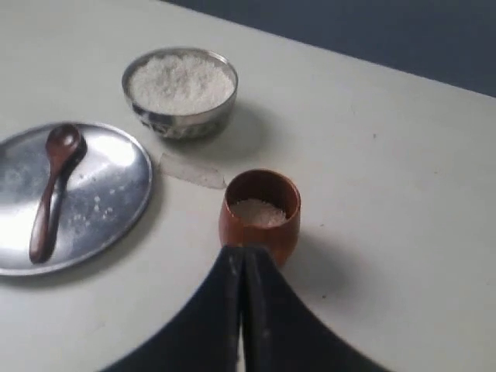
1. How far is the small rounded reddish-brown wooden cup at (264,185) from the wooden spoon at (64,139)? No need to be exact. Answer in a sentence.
I get 10in.
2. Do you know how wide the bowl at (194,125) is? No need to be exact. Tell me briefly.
Somewhere near 5in.
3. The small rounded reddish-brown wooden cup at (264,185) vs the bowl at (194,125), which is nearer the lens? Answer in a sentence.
The small rounded reddish-brown wooden cup is the nearer one.
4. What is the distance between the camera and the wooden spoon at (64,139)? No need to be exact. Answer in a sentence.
Its depth is about 18in.
